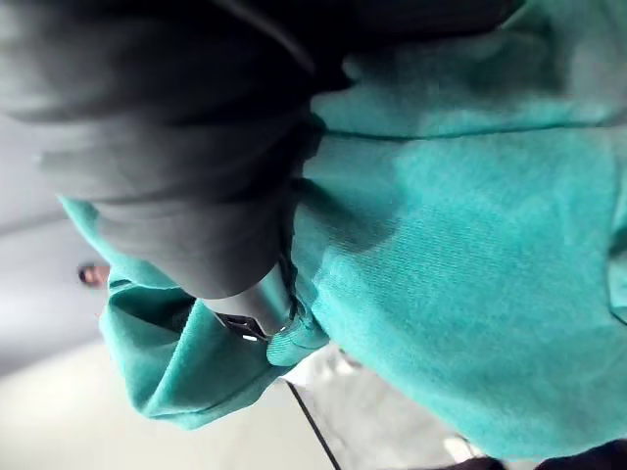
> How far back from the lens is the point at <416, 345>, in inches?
It's about 2.9in away.
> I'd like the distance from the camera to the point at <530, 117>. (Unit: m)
It's about 0.051m away.
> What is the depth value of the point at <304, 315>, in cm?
Depth: 9.8cm.
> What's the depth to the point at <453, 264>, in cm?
That's 6.3cm.
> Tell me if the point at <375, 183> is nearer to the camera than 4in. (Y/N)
Y.
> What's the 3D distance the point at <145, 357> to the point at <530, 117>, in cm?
12.7cm or so.
